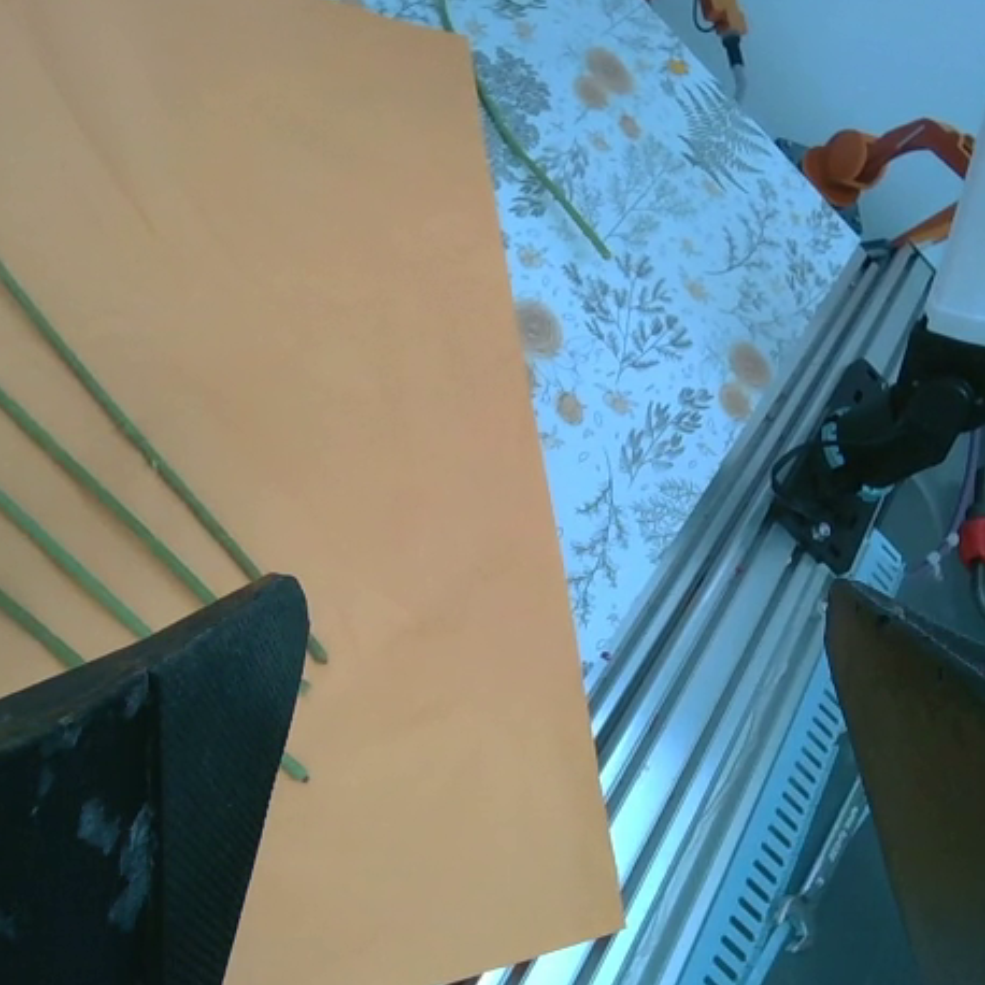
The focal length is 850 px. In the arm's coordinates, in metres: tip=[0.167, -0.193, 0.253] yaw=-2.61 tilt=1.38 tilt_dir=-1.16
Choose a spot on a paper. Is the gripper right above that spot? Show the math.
Paper: at (222, 164)
Spot straight below the gripper: (267, 774)
Error right in the image: about -0.073 m
Error up in the image: about 0.299 m
Image right, in the arm's axes = (cos(yaw), sin(yaw)) = (cos(-2.61), sin(-2.61)) = (-0.862, -0.507)
Image up, in the arm's axes = (-sin(yaw), cos(yaw)) = (0.507, -0.862)
Move = error right * image right + error up * image up = -0.073 * (-0.862, -0.507) + 0.299 * (0.507, -0.862) = (0.215, -0.221) m
Goal = tip + move = (0.167, -0.193) + (0.215, -0.221) = (0.382, -0.414) m
Length of the move = sqrt(0.215^2 + (-0.221)^2) = 0.308 m
Lined up (within 0.02 m)? 0.308 >= 0.02, so no
